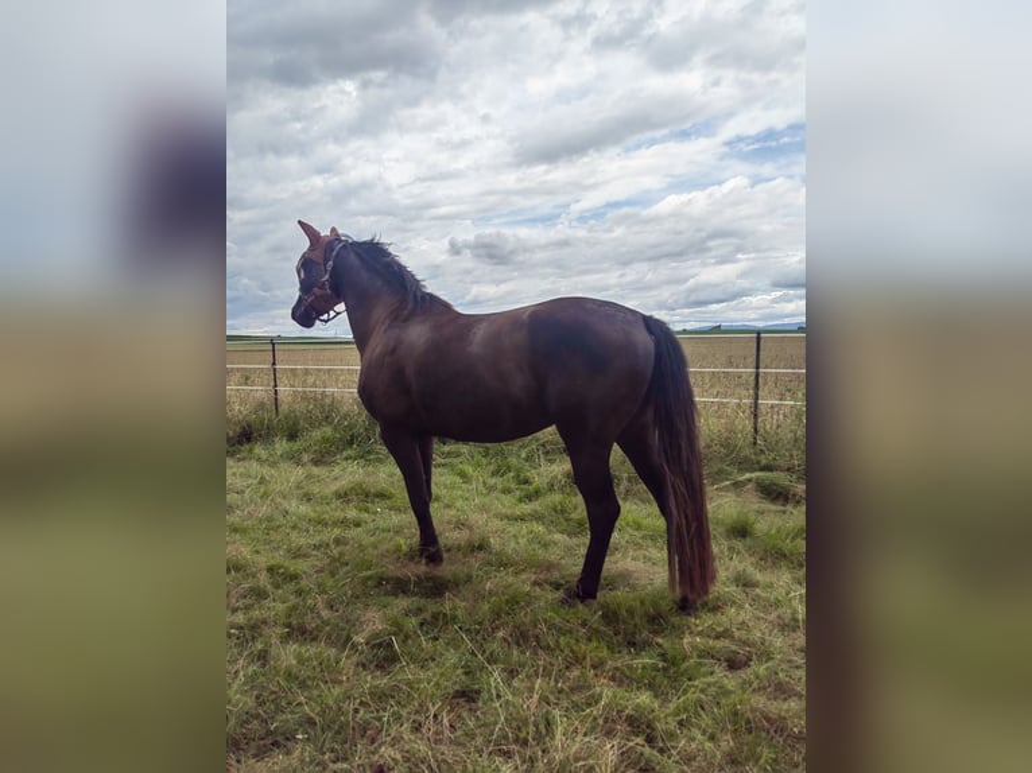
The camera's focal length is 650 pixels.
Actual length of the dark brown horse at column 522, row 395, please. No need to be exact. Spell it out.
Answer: two hundred fifty centimetres
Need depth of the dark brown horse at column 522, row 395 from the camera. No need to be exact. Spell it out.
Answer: three hundred fifty-one centimetres
